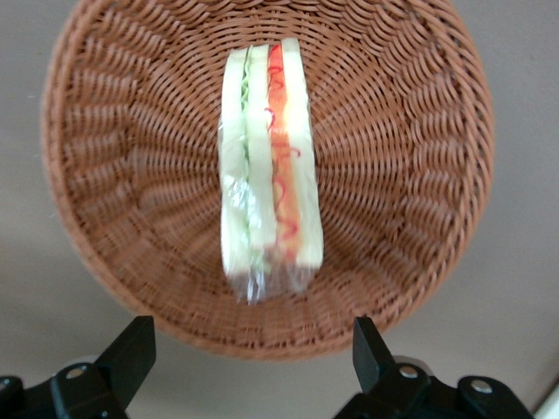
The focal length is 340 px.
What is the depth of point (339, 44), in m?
0.230
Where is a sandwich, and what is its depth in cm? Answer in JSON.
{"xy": [266, 167], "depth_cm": 18.1}
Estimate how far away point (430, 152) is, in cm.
23.5
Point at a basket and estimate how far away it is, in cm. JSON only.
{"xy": [411, 175], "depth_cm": 25.4}
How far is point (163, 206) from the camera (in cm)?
27.5
